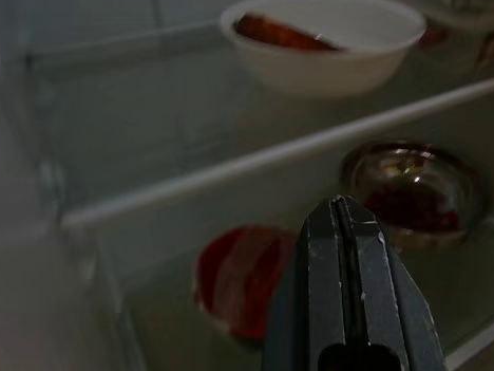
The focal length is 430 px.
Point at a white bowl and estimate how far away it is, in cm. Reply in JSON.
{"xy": [341, 22], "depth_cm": 35.5}
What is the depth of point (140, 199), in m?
0.217
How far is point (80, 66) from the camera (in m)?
0.379
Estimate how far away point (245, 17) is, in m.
0.304
